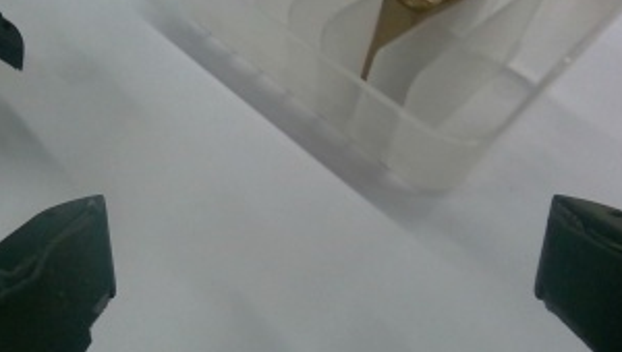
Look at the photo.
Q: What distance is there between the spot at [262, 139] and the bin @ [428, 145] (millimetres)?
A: 92 mm.
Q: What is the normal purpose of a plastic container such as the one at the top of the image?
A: It is normally used for holding and storing items.
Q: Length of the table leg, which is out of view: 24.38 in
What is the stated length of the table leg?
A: The stated length of the table leg is 24.38 in.
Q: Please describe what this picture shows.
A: The picture shows a translucent plastic container with a brownish-gold item inside it, resting on a pale surface, with dark gripper fingers visible at the edges of the view.
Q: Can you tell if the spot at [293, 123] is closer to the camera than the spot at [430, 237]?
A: No.
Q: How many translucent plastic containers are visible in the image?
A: There is one translucent plastic container visible.
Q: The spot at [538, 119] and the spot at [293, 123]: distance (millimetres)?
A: 146 mm.
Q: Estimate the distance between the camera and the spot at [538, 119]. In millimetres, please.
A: 276 mm.
